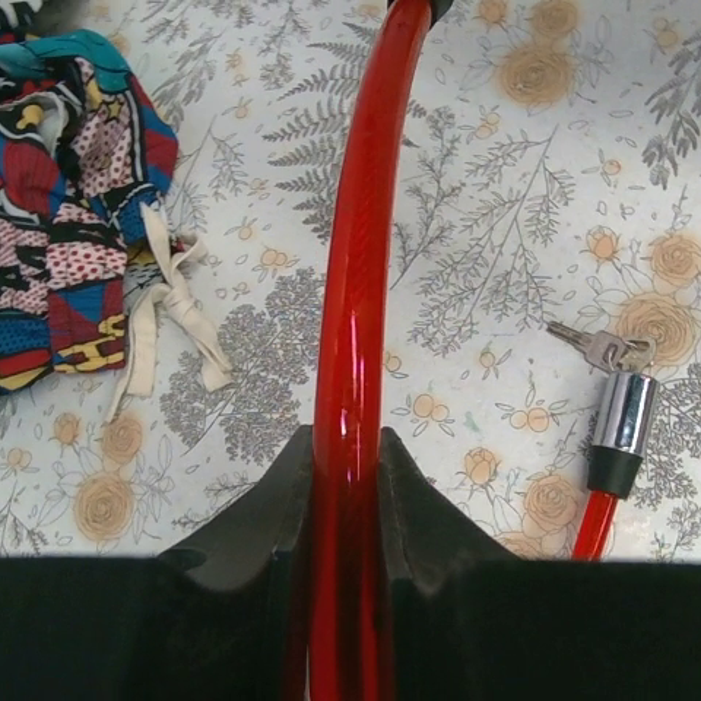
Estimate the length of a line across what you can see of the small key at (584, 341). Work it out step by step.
Actual size ≈ 4.1 cm
Endpoints: (548, 324), (620, 358)
Size in pixels = √((620 − 548)² + (358 − 324)²) = 80 px
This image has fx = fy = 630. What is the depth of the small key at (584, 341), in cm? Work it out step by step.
Depth = focal length × actual size ÷ size in pixels = 630 × 4.1 ÷ 80 = 32.3 cm
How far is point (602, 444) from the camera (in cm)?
30.7
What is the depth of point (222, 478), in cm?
36.0
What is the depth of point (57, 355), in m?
0.369
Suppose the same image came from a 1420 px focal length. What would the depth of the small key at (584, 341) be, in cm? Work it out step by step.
Depth = focal length × actual size ÷ size in pixels = 1420 × 4.1 ÷ 80 = 72.8 cm
